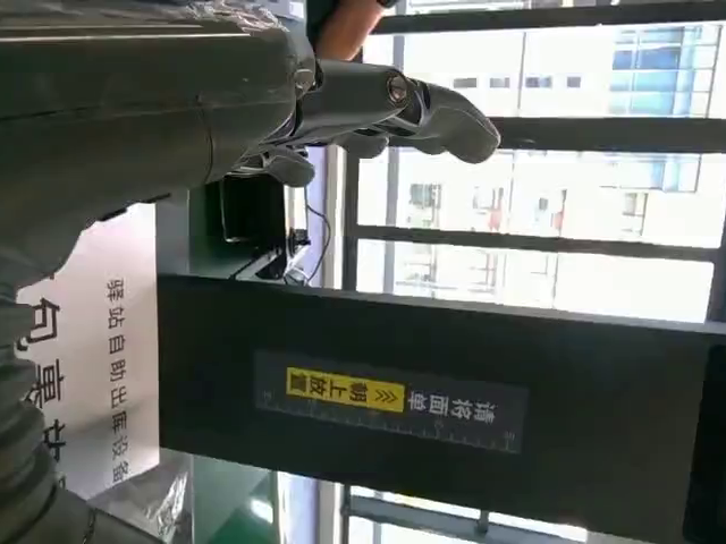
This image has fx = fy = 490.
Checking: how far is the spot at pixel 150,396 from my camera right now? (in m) About 0.38 m
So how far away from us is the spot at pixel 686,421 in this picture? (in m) About 0.29 m
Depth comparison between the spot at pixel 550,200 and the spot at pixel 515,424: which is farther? The spot at pixel 550,200
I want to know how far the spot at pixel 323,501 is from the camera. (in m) About 3.35 m
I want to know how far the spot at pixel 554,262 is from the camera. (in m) About 2.68 m
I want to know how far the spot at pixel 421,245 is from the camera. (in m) About 2.98 m
